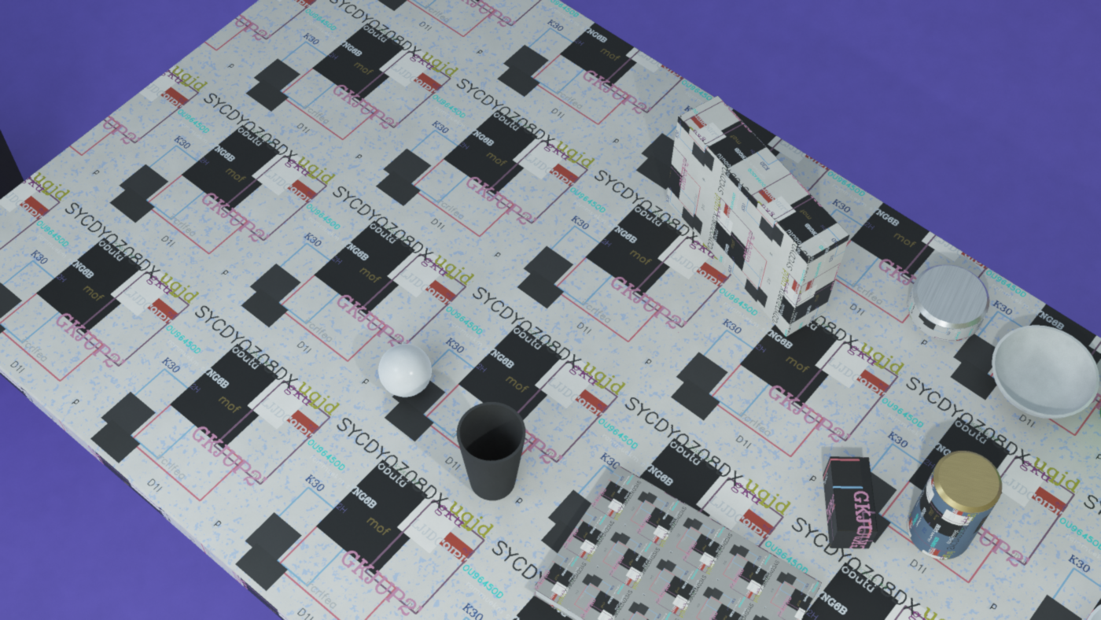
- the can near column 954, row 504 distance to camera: 142 cm
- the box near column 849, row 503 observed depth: 150 cm
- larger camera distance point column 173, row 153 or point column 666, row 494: point column 173, row 153
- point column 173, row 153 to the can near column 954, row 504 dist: 98 cm
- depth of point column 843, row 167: 255 cm
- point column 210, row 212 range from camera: 173 cm
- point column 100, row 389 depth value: 160 cm
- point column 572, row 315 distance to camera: 166 cm
